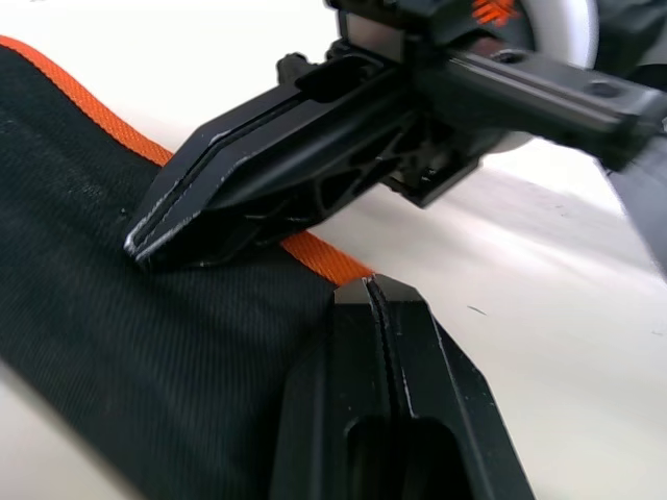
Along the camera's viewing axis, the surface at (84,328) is 8.2 cm out.
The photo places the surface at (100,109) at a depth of 13.1 cm.
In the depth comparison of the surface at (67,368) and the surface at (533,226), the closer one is the surface at (67,368).
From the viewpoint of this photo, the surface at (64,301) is 8.4 cm away.
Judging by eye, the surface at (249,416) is 7.9 cm from the camera.
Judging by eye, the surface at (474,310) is 14.6 cm from the camera.
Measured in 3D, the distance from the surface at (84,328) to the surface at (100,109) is 8.2 cm.
